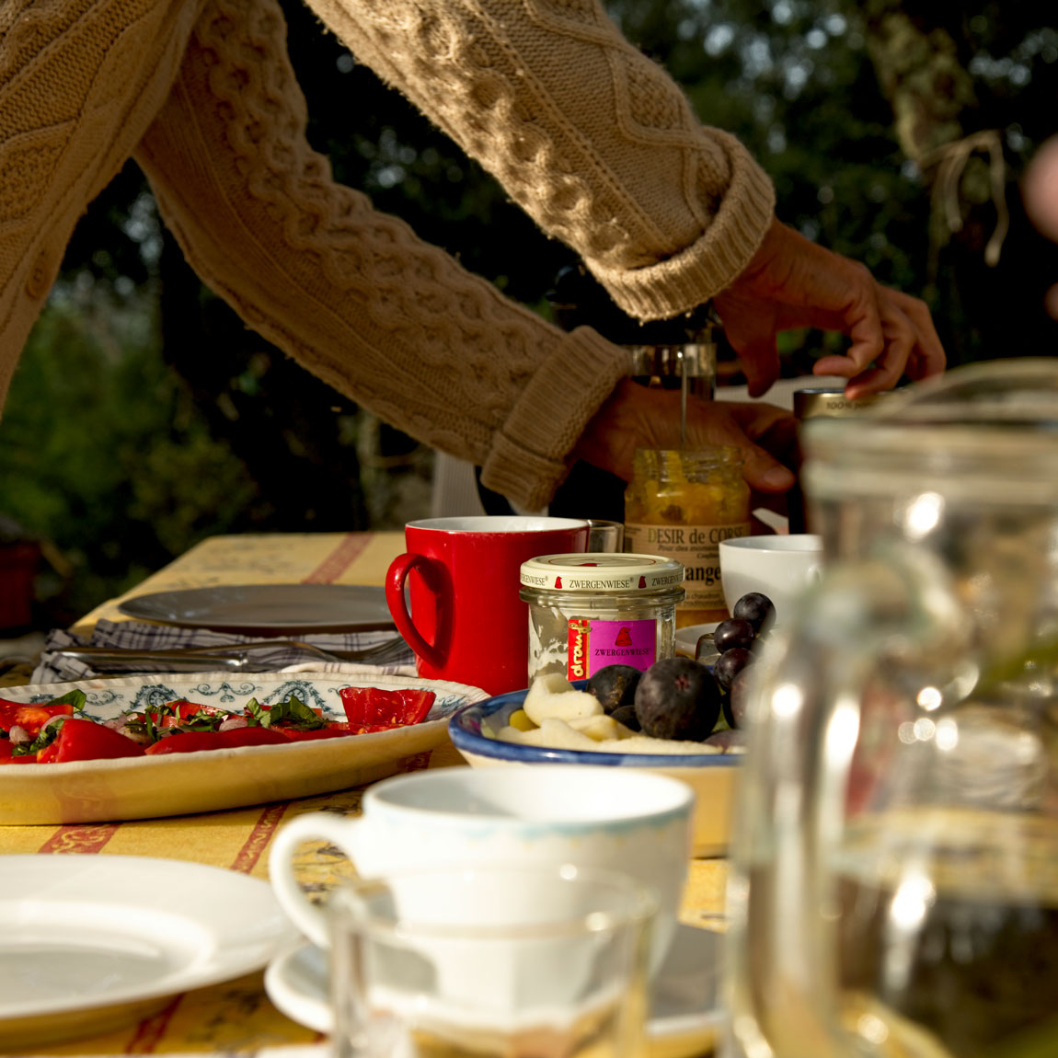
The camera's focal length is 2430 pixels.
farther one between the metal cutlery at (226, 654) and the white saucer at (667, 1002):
the metal cutlery
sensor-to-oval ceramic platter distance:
108.8 centimetres
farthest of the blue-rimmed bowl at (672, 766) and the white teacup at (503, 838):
the blue-rimmed bowl
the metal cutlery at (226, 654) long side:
22.6 centimetres
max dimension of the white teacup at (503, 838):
13.7 centimetres
